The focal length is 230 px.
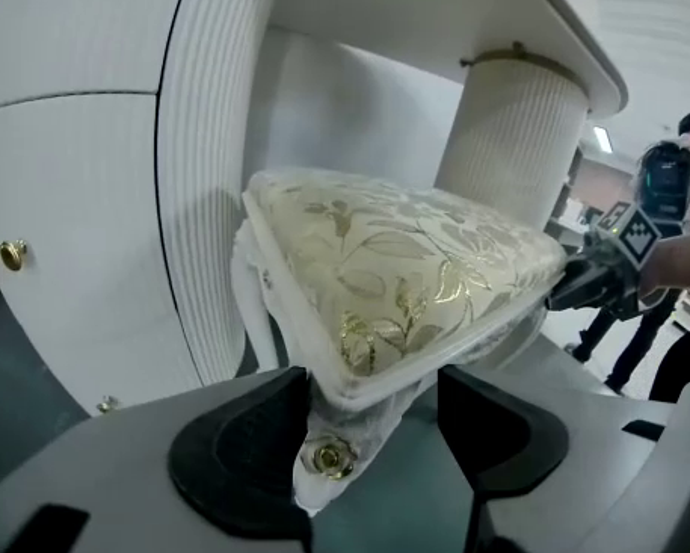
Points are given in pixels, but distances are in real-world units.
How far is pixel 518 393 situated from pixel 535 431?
17 mm

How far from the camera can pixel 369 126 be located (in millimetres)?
488

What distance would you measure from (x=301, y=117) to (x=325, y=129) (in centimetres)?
6.4

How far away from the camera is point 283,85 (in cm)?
35.8

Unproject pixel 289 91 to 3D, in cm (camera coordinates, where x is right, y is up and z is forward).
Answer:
(-12.0, 36.5, 37.1)

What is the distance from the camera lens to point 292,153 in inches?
18.02

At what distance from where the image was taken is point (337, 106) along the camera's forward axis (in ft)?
1.418

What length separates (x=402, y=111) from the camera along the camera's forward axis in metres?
0.494

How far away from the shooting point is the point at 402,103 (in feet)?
1.574

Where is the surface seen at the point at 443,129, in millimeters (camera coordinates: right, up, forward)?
(290, 444, 568)

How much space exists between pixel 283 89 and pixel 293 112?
0.166 feet

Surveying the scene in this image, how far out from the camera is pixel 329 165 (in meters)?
0.514

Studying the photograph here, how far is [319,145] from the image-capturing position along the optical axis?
1.562 ft

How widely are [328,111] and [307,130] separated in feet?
0.215

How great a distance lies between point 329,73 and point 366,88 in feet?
0.317

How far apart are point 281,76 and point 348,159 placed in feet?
0.792

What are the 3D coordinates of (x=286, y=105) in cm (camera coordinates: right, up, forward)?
(-12.6, 34.1, 38.5)

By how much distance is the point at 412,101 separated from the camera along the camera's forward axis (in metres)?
0.486
